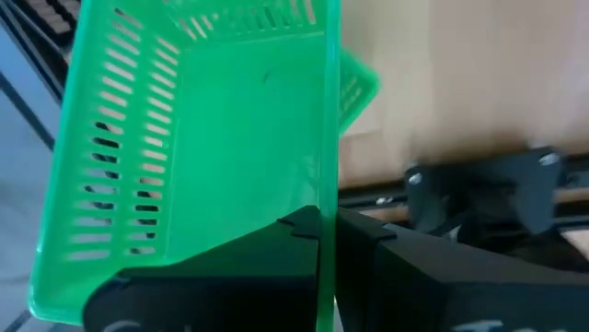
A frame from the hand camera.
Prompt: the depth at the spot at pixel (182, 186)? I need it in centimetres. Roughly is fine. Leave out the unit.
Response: 18

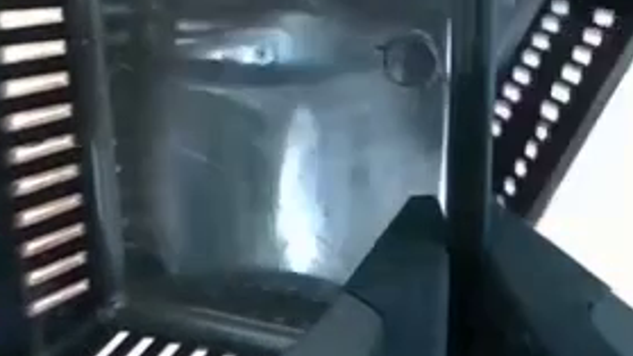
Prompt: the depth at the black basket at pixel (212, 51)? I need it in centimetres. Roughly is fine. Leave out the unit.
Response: 17

